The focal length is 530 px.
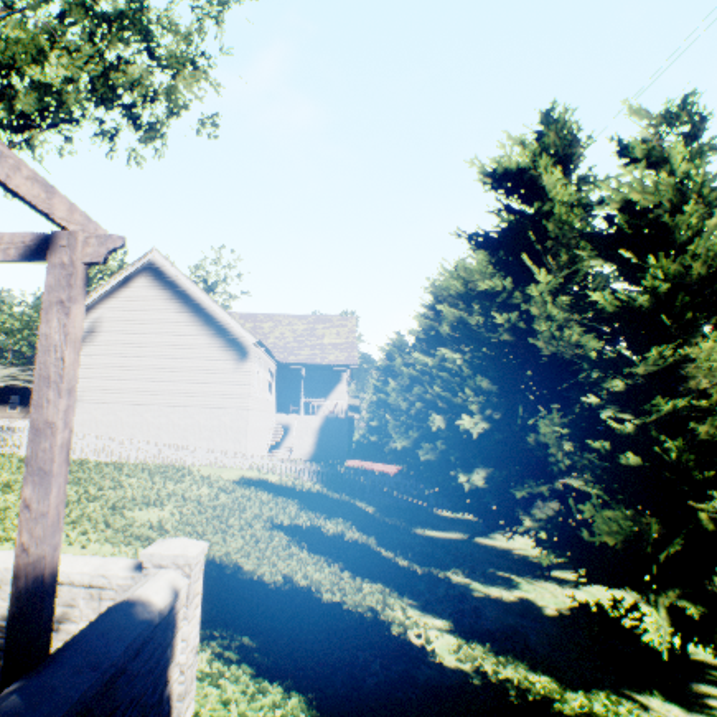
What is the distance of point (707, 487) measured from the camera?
8.16 metres

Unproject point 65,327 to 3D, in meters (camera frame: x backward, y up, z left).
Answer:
(-2.66, 0.17, 1.57)

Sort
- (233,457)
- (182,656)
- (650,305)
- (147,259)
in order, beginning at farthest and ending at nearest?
(147,259) > (233,457) > (650,305) > (182,656)

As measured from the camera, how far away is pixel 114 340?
82.7 feet

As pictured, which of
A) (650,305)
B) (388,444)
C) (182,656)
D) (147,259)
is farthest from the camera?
(388,444)

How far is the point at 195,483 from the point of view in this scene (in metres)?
17.3

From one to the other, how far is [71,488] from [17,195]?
14348 millimetres

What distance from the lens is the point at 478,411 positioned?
13.5 meters

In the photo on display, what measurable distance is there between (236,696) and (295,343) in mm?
32463

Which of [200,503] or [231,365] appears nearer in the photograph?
[200,503]

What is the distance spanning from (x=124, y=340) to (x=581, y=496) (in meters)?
21.1

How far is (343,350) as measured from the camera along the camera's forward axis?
3691 cm

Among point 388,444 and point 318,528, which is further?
point 388,444

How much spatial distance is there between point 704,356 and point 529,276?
6.57 m

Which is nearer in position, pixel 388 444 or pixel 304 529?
pixel 304 529

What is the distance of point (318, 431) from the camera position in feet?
115

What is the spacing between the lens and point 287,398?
124 feet

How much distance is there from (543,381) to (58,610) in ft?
40.8

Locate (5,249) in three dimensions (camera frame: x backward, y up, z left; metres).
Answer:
(-2.75, 0.61, 1.97)

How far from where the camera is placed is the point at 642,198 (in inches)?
349

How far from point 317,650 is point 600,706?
3751 mm

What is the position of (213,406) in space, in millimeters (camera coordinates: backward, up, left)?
(-25043, -2331, 7103)

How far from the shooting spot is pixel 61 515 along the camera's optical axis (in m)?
2.67
